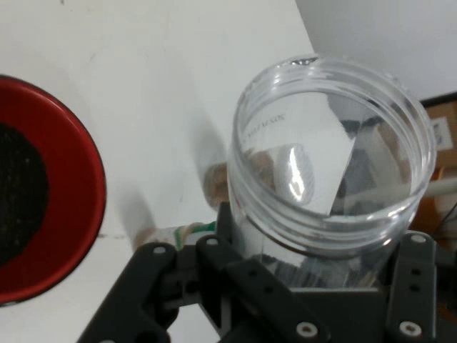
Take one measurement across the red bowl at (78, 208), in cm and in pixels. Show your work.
Actual span: about 13.9 cm
Opposite edges: (53, 96), (53, 286)
Span in the image = 286 - 96 = 190 px
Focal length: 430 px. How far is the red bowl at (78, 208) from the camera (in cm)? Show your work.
Depth = focal length * actual span / span in the image = 430 * 13.9 / 190 = 31.5 cm
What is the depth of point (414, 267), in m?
0.123
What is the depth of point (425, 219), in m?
1.261
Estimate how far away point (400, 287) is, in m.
0.113
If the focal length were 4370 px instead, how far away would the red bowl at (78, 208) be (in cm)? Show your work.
Depth = focal length * actual span / span in the image = 4370 * 13.9 / 190 = 319.7 cm
